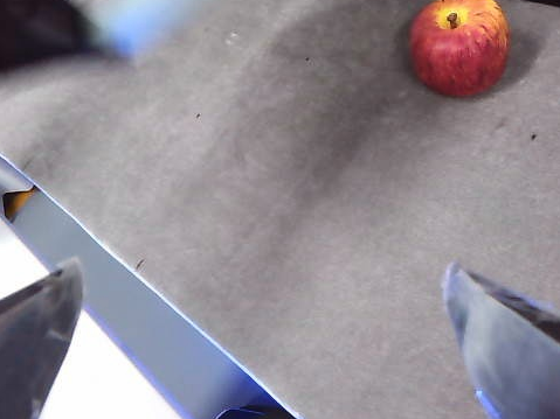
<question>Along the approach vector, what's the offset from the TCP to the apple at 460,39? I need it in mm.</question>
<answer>267 millimetres in the pointing direction.</answer>
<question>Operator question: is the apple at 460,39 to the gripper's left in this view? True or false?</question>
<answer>False.</answer>
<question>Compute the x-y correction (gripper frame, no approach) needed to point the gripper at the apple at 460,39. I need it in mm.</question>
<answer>It's 136 millimetres right and 28 millimetres up.</answer>
